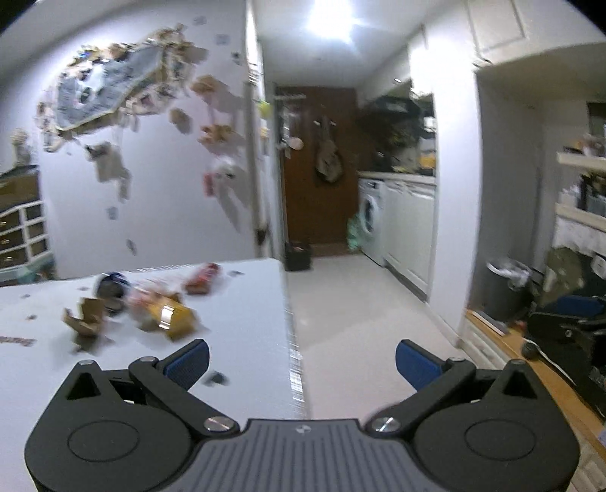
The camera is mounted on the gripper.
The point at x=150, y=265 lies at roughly 116.1 cm from the camera.
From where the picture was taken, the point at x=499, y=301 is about 114.2 cm away.
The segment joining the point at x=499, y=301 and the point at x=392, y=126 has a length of 252.5 cm.
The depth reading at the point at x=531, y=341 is 88.7 cm.
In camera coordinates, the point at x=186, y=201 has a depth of 108.3 cm.
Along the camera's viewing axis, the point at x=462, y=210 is 128.2 cm out.
